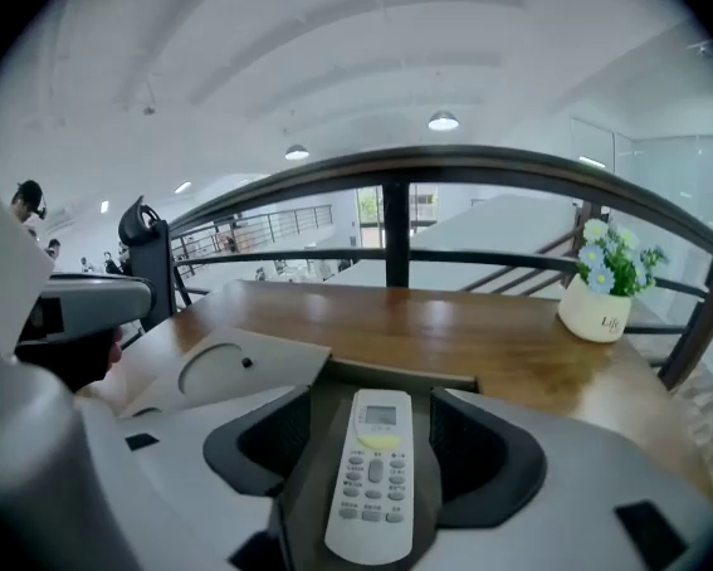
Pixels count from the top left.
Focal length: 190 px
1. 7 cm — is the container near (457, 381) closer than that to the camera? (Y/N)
N
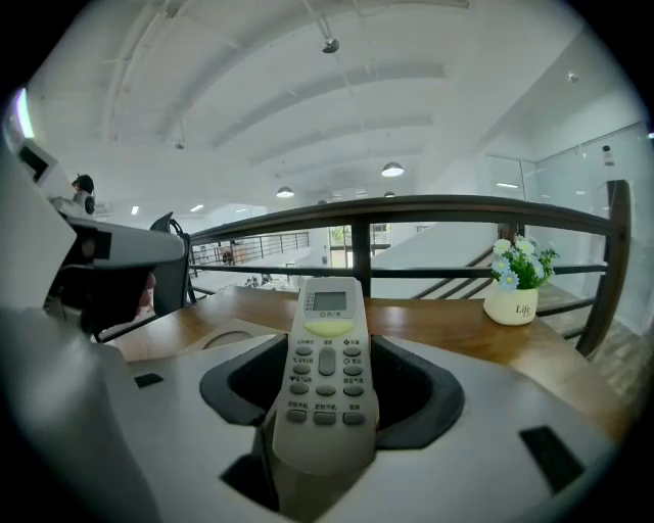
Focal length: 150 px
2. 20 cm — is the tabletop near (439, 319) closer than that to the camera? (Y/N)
N
